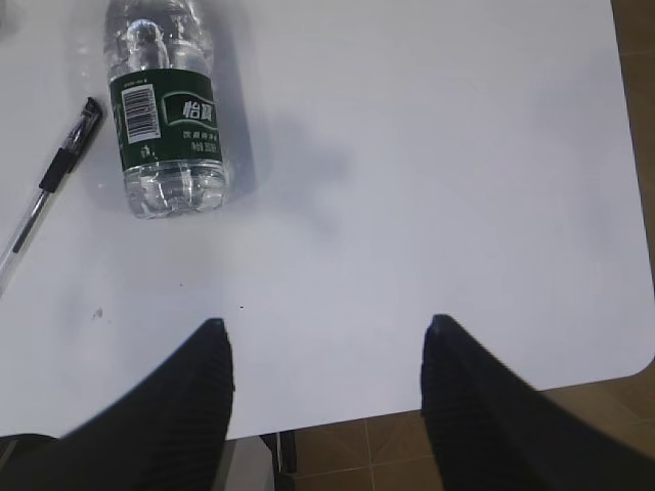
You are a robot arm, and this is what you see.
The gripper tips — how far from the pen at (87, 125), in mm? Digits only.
287

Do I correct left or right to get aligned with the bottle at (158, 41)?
left

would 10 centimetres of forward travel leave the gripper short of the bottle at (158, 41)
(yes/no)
yes

